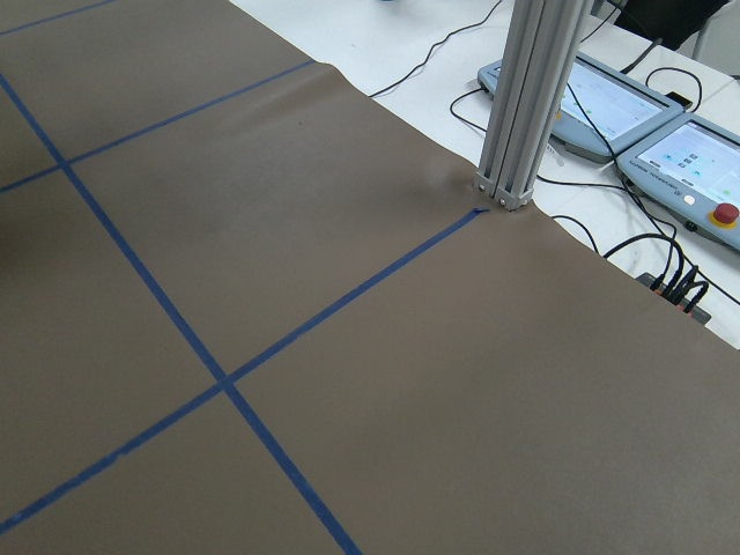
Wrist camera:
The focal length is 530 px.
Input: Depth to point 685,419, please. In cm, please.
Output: Somewhere near 47 centimetres.
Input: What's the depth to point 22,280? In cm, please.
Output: Somewhere near 56 centimetres.
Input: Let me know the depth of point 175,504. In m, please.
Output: Point 175,504 sits about 0.42 metres away.
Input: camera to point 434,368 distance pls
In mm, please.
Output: 504 millimetres.
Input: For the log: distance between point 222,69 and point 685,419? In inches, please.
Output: It comes to 30 inches.
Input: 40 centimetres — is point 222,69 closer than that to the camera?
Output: no
